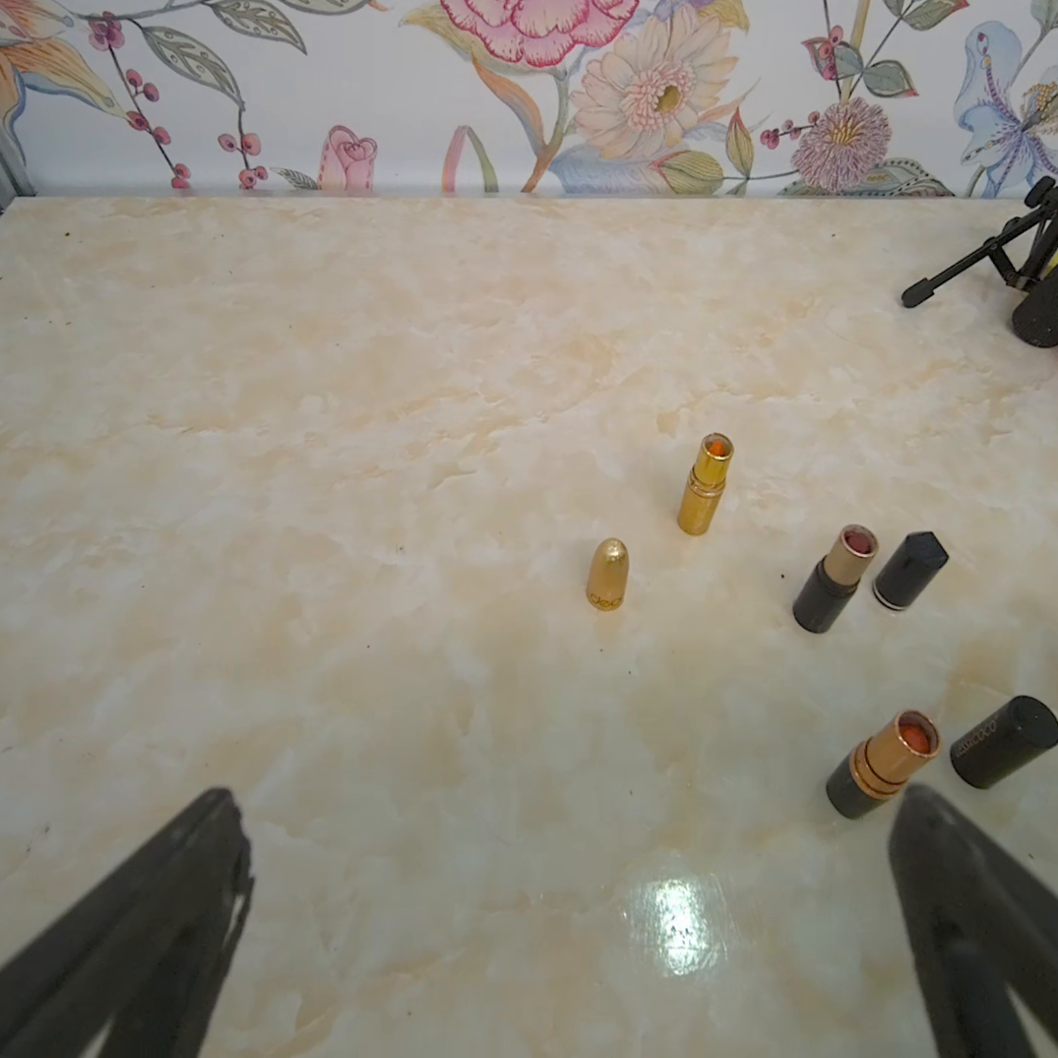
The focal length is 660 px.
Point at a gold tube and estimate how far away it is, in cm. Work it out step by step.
Pixel: (714, 453)
Edge pixels: (689, 534), (722, 434)
Size in the image = √((722 − 689)² + (534 − 434)²) = 105 px
True size ≈ 5.7 cm
Distance from the camera = focal length × true size / size in the image = 660 × 5.7 / 105 = 35.8 cm
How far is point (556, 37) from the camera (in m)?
0.53
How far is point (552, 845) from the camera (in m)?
0.26
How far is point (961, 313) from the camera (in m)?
0.52
